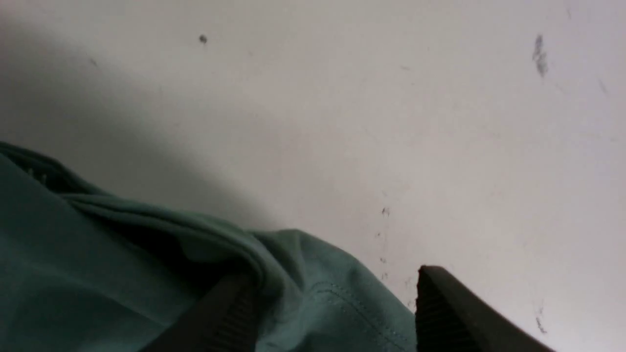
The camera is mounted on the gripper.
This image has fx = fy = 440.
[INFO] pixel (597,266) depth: 8.9 inches
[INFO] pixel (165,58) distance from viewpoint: 7.6 inches
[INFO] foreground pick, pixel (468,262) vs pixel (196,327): pixel (196,327)
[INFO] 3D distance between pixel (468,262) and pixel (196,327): 6.3 inches
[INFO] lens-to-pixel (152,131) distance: 7.6 inches
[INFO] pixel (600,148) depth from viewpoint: 8.9 inches
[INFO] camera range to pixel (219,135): 7.8 inches
